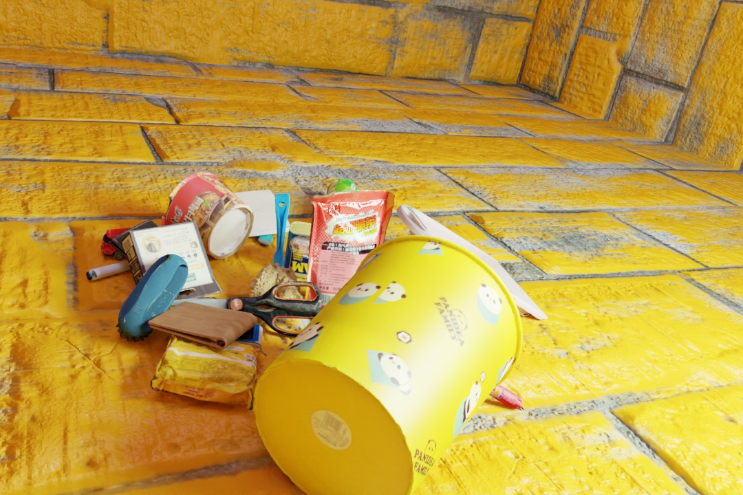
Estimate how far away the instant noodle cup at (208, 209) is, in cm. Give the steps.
Opposite edges: (173, 188), (247, 238)
True size ≈ 15.8 cm
Size in pixels = √((247 - 173)² + (238 - 188)²) = 89 px
Focal length ≈ 630 px
Depth = focal length · true size / size in pixels = 630 · 15.8 / 89 = 111.8 cm
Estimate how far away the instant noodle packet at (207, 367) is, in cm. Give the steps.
Opposite edges: (159, 361), (257, 377)
True size ≈ 12.5 cm
Size in pixels = √((257 - 159)² + (377 - 361)²) = 99 px
Depth = focal length · true size / size in pixels = 630 · 12.5 / 99 = 79.5 cm
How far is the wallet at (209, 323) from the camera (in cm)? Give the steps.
Opposite edges: (154, 317), (244, 333)
True size ≈ 12.4 cm
Size in pixels = √((244 - 154)² + (333 - 317)²) = 91 px
Depth = focal length · true size / size in pixels = 630 · 12.4 / 91 = 85.8 cm
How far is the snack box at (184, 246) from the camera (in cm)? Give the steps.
Opposite edges: (158, 226), (183, 298)
True size ≈ 11.8 cm
Size in pixels = √((183 - 158)² + (298 - 226)²) = 76 px
Depth = focal length · true size / size in pixels = 630 · 11.8 / 76 = 97.8 cm
